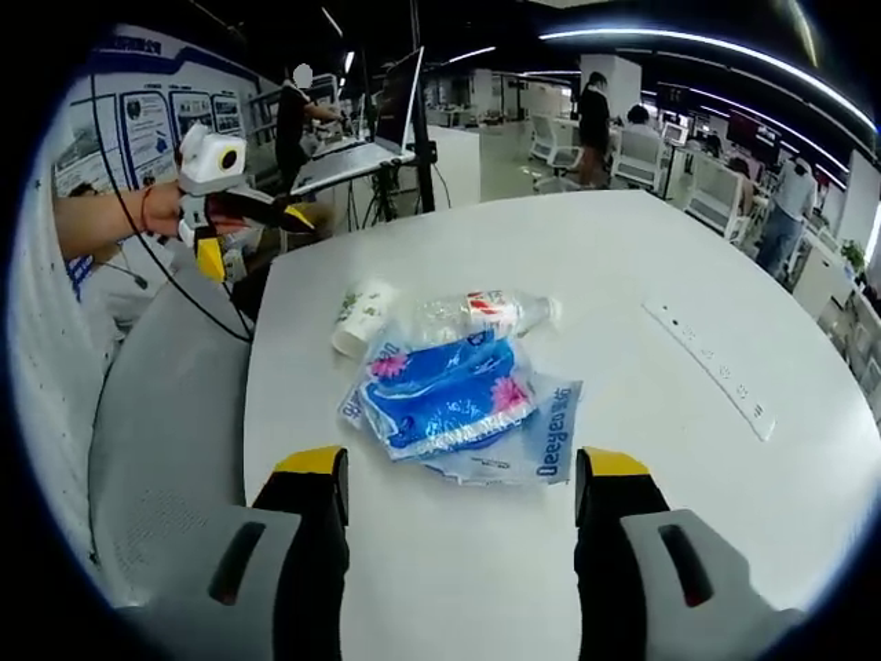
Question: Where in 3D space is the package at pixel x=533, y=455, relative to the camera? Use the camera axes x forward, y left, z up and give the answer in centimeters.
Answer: (20.3, -6.1, -10.5)

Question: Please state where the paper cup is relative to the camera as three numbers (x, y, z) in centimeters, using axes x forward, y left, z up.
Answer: (32.7, 10.1, 2.4)

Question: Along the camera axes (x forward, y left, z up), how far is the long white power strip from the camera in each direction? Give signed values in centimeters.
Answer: (34.6, -33.6, -0.6)

